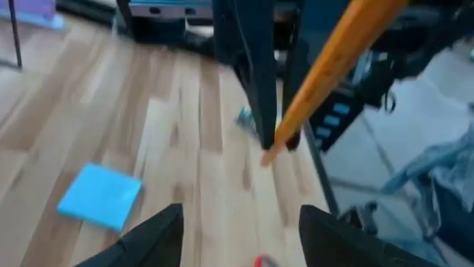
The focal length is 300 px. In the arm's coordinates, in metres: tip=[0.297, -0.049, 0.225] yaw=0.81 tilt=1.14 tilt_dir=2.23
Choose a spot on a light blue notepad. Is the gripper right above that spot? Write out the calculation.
Light blue notepad: pixel (101, 194)
Spot straight below the gripper: below the image
Offset right in the image ≈ -0.088 m
Offset up in the image ≈ 0.170 m
Image right, in the arm's axes = (cos(yaw), sin(yaw)) = (cos(0.81), sin(0.81)) = (0.689, 0.724)
Image up, in the arm's axes = (-sin(yaw), cos(yaw)) = (-0.724, 0.689)
Move = offset right × image right + offset up × image up = -0.088 × (0.689, 0.724) + 0.170 × (-0.724, 0.689) = (-0.184, 0.053) m
Target = tip + move = (0.297, -0.049) + (-0.184, 0.053) = (0.113, 0.004) m
Distance to move = √((-0.184)² + 0.053²) = 0.191 m
Lined up (within 0.02 m)? 0.191 ≥ 0.02, so no
